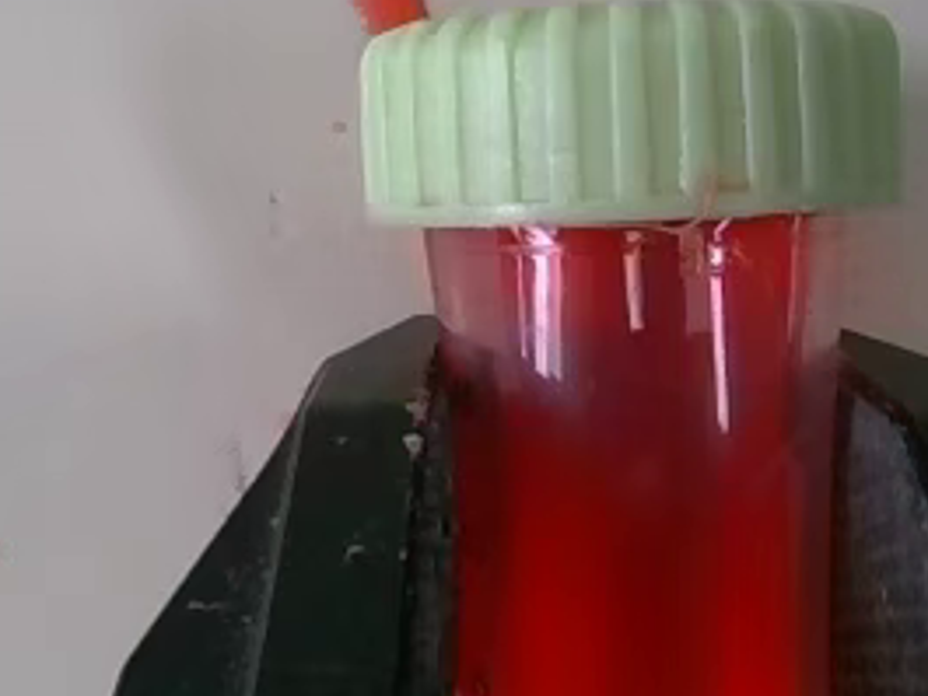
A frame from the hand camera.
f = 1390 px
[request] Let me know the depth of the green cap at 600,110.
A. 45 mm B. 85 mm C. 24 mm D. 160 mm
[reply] B
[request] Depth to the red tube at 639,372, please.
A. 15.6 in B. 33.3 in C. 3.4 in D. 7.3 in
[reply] C
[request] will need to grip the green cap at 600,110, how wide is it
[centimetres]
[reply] 1.4 cm
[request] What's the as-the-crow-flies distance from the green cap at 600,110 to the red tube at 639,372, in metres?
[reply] 0.017 m
